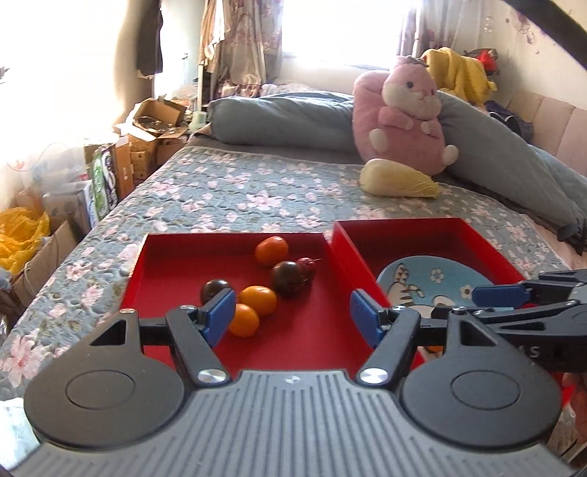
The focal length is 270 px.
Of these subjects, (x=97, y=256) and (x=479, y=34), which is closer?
(x=97, y=256)

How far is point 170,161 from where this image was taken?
0.626m

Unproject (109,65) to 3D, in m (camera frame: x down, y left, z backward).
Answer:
(-1.104, 1.234, -1.262)

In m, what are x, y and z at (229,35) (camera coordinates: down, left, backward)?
(-1.633, 0.543, -1.814)

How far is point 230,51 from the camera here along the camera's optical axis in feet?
6.408

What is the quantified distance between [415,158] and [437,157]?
0.083 m

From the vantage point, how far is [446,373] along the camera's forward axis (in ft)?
0.168

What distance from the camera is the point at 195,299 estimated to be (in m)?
0.275

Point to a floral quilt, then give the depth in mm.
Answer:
(227, 190), 519 mm

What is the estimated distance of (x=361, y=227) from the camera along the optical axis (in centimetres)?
35.1

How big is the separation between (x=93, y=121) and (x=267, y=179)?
1.503 metres

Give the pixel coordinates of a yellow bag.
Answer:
(22, 234)

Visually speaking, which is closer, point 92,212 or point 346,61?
point 92,212

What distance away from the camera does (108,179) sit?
1270mm

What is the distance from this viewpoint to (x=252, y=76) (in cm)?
201.4

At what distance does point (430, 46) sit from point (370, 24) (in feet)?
1.854

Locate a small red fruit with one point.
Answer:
[306,265]

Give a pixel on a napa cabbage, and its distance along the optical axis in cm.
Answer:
(398, 180), 56.6 cm

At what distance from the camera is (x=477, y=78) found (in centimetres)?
133.1

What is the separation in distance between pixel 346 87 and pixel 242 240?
2.301 m

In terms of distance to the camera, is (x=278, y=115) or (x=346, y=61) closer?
(x=278, y=115)

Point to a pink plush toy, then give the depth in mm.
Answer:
(403,121), 664 mm
